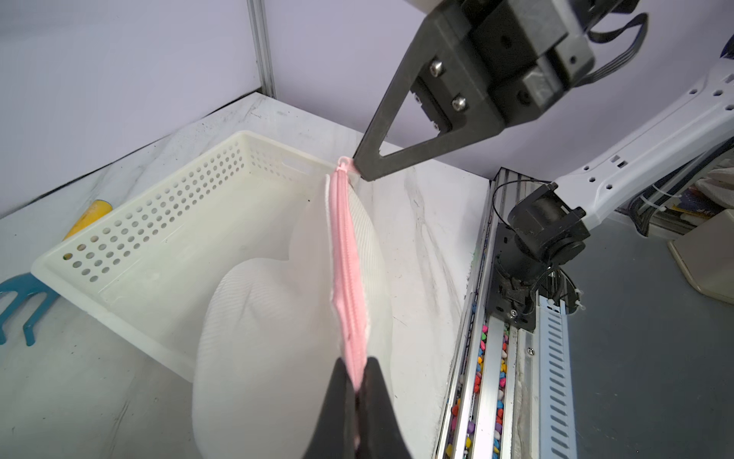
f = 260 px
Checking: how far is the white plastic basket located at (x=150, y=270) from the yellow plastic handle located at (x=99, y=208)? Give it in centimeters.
In the real scene, the white plastic basket located at (x=150, y=270) and the yellow plastic handle located at (x=99, y=208) are separated by 14.6 cm, point to point.
